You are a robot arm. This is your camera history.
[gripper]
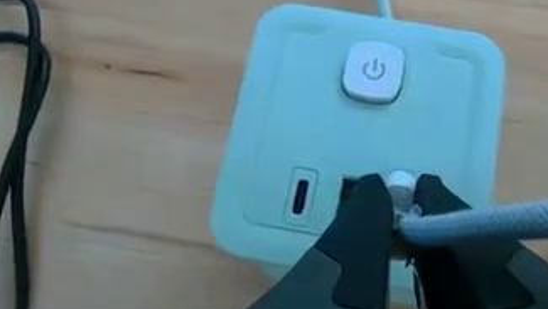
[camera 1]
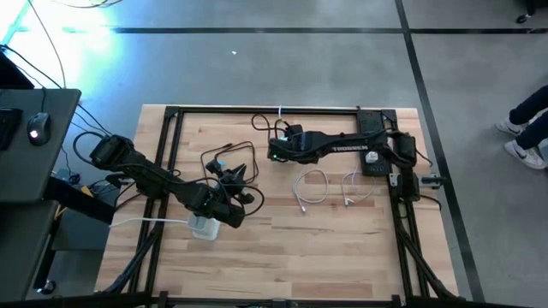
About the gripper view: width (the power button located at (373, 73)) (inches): 0.5
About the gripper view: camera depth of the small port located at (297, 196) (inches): 5.2
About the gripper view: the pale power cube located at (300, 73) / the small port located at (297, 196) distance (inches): 1.2
